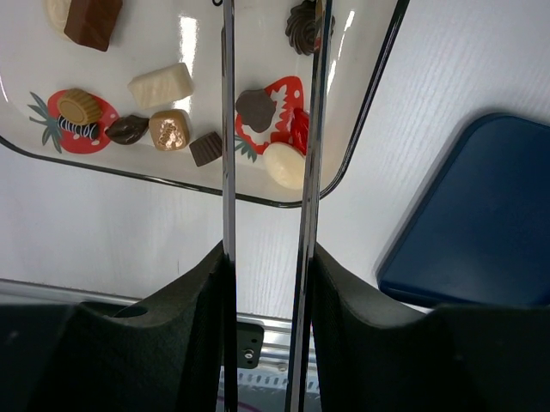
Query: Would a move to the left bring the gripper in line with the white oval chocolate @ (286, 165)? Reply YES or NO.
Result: NO
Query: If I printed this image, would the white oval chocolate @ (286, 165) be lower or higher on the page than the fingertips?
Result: higher
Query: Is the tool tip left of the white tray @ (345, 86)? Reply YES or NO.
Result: YES
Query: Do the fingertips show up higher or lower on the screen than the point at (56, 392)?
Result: higher
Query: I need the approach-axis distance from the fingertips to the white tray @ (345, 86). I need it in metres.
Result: 0.122 metres
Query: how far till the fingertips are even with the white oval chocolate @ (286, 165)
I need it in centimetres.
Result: 9.3 centimetres
